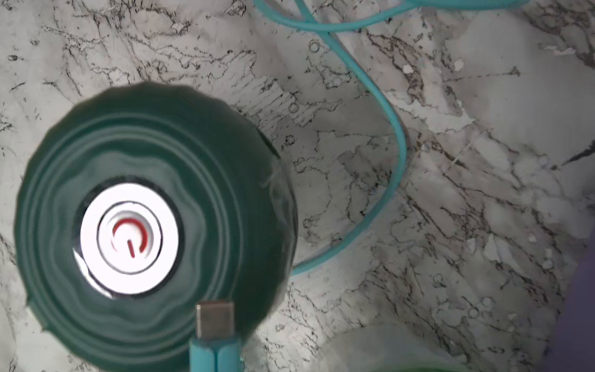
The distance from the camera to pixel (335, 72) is 20.5 cm.
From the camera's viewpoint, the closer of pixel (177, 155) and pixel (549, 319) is pixel (177, 155).
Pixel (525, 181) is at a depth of 20.9 cm.
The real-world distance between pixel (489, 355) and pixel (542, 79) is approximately 13.0 cm.
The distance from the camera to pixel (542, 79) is 21.2 cm.
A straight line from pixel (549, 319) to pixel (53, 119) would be 28.5 cm long.
